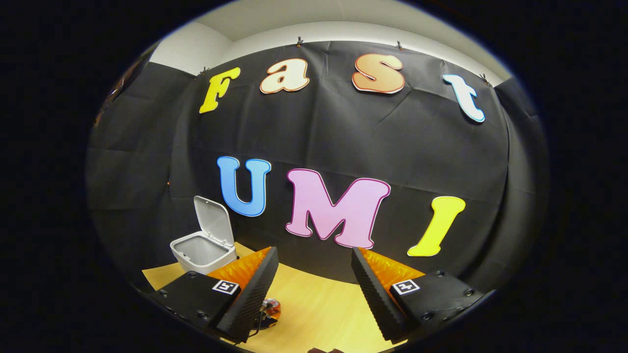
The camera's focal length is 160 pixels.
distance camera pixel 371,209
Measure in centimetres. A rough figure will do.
Around 45 centimetres

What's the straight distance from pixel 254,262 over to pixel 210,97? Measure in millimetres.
Around 856 millimetres

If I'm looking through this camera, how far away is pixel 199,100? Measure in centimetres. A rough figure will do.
Around 55 centimetres

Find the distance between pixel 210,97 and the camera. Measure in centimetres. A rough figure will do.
Around 55 centimetres

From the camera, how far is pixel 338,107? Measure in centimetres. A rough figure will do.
Around 42 centimetres

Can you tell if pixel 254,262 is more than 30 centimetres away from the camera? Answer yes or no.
No

